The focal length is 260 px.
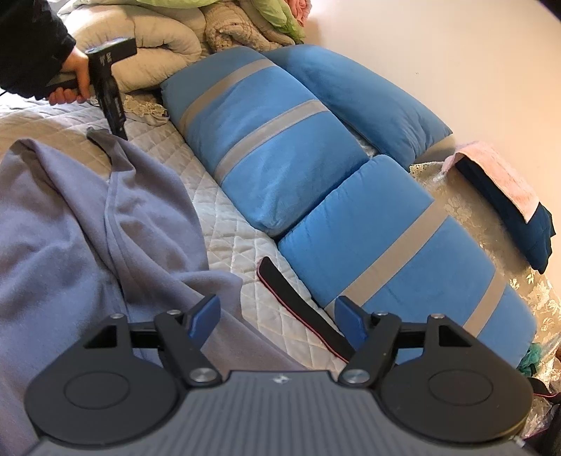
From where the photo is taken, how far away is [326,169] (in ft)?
1.791

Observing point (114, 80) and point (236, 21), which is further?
point (236, 21)

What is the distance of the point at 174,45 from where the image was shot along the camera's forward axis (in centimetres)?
55.0

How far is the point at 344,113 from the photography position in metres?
0.641

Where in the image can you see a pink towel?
[505,182]

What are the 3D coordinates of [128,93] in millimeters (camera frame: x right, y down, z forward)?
(-436, -416, 577)

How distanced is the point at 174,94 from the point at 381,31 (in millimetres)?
868

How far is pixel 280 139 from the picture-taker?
554 mm

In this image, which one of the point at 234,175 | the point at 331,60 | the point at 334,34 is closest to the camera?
the point at 234,175

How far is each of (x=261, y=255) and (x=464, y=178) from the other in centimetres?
53.4

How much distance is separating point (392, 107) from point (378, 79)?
0.467 feet

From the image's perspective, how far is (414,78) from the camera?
738 millimetres

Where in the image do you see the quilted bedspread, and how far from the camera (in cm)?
(224,225), 44.0 cm

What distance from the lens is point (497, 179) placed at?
0.426 m

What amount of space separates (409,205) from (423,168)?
0.577ft

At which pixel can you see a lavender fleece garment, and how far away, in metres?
(70, 210), 0.182 metres

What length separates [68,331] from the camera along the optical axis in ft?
0.408

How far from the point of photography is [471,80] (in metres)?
0.620

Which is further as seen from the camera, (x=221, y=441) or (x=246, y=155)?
(x=246, y=155)

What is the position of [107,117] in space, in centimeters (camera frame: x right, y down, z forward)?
(-27.3, -19.0, 31.6)
